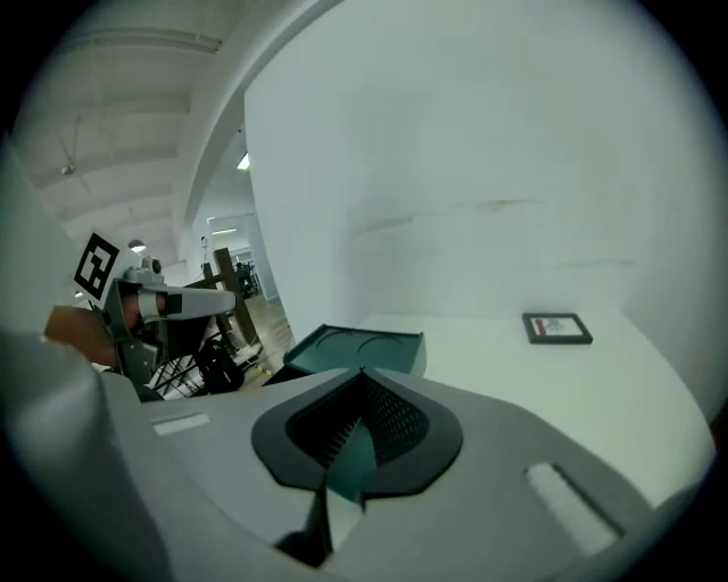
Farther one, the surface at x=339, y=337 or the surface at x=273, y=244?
The surface at x=273, y=244.
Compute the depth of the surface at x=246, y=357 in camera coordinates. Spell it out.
One hundred fifty-eight centimetres.
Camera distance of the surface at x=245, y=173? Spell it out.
Three hundred eighteen centimetres.
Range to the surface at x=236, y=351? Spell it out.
One hundred sixty-two centimetres.
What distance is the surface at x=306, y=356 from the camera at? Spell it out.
Thirty-two centimetres.
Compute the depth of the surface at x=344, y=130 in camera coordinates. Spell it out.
Forty-two centimetres.
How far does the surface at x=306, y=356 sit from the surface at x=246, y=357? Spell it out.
One hundred eighty-five centimetres.
